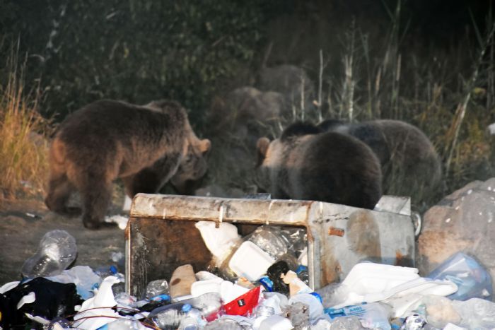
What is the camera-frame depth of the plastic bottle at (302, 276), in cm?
1014.8
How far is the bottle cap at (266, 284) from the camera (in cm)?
982.8
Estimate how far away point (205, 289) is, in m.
9.852
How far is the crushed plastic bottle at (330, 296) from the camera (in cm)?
939.8
